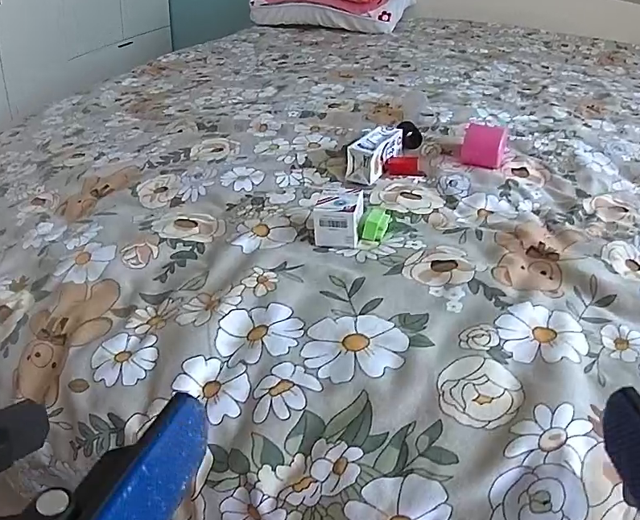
measured distance pixel column 244, row 76 to the white carton at column 340, row 219 (mm)	914
distance camera to the white carton at column 340, row 219 (mm)	508
the pink roll at column 481, row 145 distance from viewpoint (mm)	659
range offset pixel column 236, row 211 behind pixel column 172, row 493 (mm)	498
camera proximity pixel column 244, row 76 vs pixel column 112, row 294	pixel column 112, row 294
pixel column 447, row 394/pixel column 6, row 452 farther from lens	pixel column 447, row 394
pixel column 85, row 411 camera distance (mm)	362
